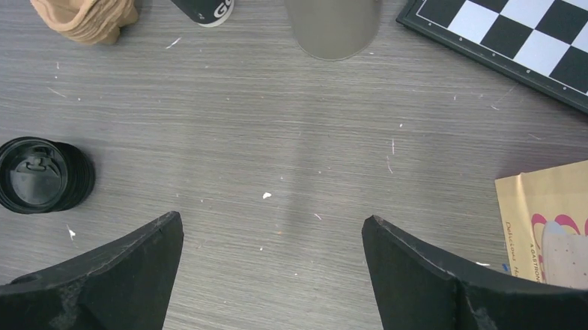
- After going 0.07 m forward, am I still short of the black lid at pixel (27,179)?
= Yes
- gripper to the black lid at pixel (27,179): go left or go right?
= left
